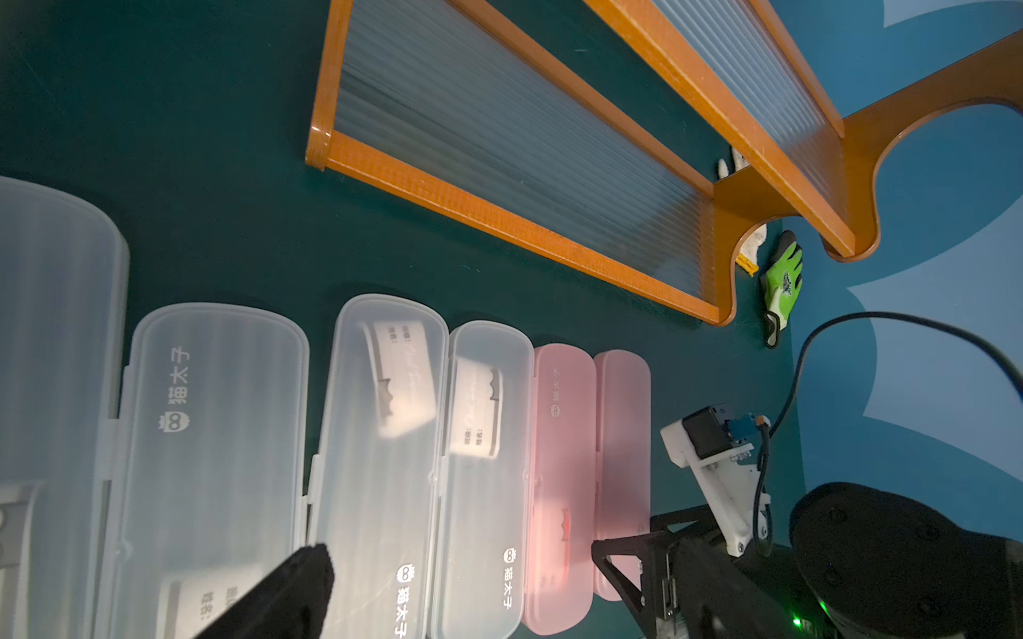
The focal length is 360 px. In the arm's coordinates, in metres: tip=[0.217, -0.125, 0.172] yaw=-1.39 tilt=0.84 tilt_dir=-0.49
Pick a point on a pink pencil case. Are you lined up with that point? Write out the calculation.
Pink pencil case: at (623, 371)
Going straight down, the gripper lands at: (369, 461)
Error right in the picture ≈ 0.240 m
Error up in the picture ≈ 0.057 m
Picture right, in the arm's axes = (cos(yaw), sin(yaw)) = (cos(-1.39), sin(-1.39)) = (0.180, -0.984)
Picture up, in the arm's axes = (-sin(yaw), cos(yaw)) = (0.984, 0.180)
Move = error right × picture right + error up × picture up = 0.240 × (0.180, -0.984) + 0.057 × (0.984, 0.180) = (0.099, -0.226) m
New position = tip + move = (0.217, -0.125) + (0.099, -0.226) = (0.316, -0.351) m
Length of the move = √(0.099² + (-0.226)²) = 0.247 m
Lined up (within 0.02 m)? 0.247 ≥ 0.02, so no
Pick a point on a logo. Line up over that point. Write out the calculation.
Logo: at (172, 420)
Going straight down, the gripper lands at: (369, 461)
Error right in the picture ≈ -0.091 m
Error up in the picture ≈ 0.027 m
Picture right, in the arm's axes = (cos(yaw), sin(yaw)) = (cos(-1.39), sin(-1.39)) = (0.180, -0.984)
Picture up, in the arm's axes = (-sin(yaw), cos(yaw)) = (0.984, 0.180)
Move = error right × picture right + error up × picture up = -0.091 × (0.180, -0.984) + 0.027 × (0.984, 0.180) = (0.010, 0.094) m
New position = tip + move = (0.217, -0.125) + (0.010, 0.094) = (0.227, -0.031) m
Length of the move = √(0.010² + 0.094²) = 0.095 m
Lined up to begin with (within 0.02 m)? 0.095 ≥ 0.02, so no
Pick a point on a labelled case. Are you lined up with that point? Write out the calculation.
Labelled case: at (559, 564)
Going straight down, the gripper lands at: (369, 461)
Error right in the picture ≈ 0.155 m
Error up in the picture ≈ -0.091 m
Picture right, in the arm's axes = (cos(yaw), sin(yaw)) = (cos(-1.39), sin(-1.39)) = (0.180, -0.984)
Picture up, in the arm's axes = (-sin(yaw), cos(yaw)) = (0.984, 0.180)
Move = error right × picture right + error up × picture up = 0.155 × (0.180, -0.984) + (-0.091) × (0.984, 0.180) = (-0.062, -0.169) m
New position = tip + move = (0.217, -0.125) + (-0.062, -0.169) = (0.155, -0.294) m
Length of the move = √((-0.062)² + (-0.169)²) = 0.180 m
Lined up (within 0.02 m)? 0.180 ≥ 0.02, so no
